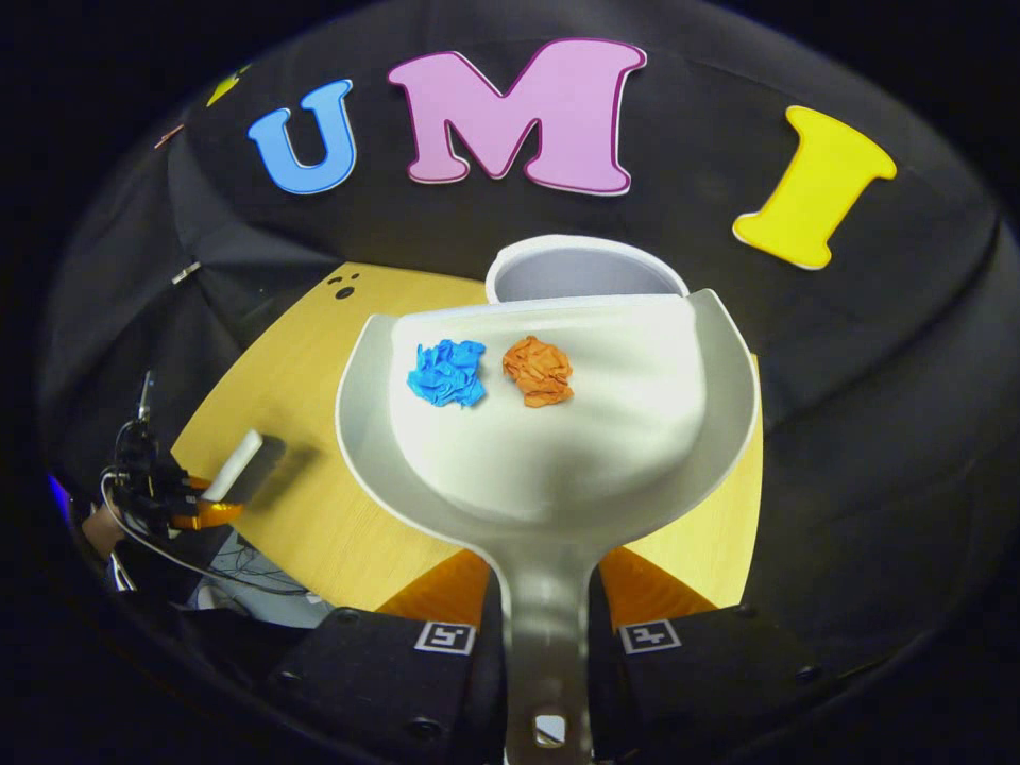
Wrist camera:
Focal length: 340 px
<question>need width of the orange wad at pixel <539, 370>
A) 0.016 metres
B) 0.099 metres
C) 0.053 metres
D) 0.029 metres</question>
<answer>D) 0.029 metres</answer>
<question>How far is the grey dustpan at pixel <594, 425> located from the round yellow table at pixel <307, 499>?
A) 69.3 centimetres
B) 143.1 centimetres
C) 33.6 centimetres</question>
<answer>C) 33.6 centimetres</answer>
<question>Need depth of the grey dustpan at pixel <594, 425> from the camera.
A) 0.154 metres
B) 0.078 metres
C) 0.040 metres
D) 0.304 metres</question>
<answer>A) 0.154 metres</answer>
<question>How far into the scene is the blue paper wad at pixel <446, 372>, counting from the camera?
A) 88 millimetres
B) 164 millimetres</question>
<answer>B) 164 millimetres</answer>
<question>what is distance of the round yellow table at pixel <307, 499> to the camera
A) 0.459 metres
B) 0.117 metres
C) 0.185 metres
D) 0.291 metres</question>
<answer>D) 0.291 metres</answer>
